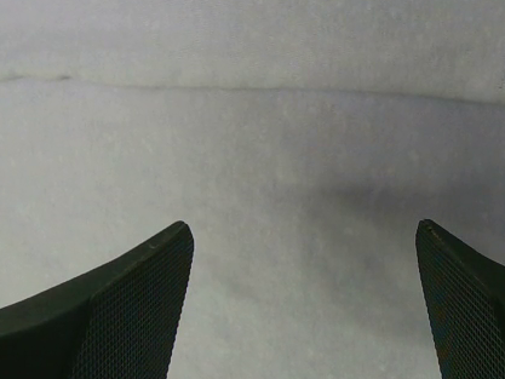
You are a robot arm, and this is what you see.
How much space is there between your fingertips and the cloth located at [302, 190]? I need it in millimetres. Answer in JSON.
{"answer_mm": 33}

